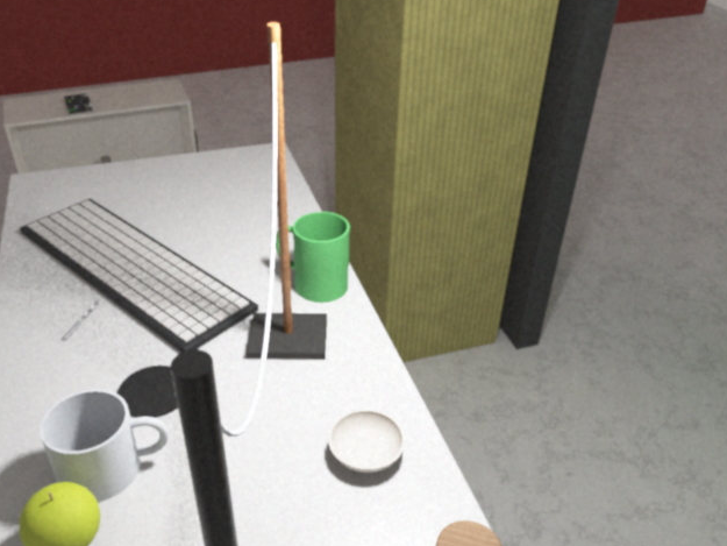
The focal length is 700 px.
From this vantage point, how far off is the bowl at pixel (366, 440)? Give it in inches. Approx. 32.3 inches.
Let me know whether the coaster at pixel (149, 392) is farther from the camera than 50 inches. No.
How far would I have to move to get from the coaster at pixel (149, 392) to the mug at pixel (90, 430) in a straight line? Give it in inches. Approx. 3.6 inches.
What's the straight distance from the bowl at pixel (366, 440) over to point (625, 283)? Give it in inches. Approx. 79.1 inches.
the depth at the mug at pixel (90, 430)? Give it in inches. Approx. 31.5 inches.
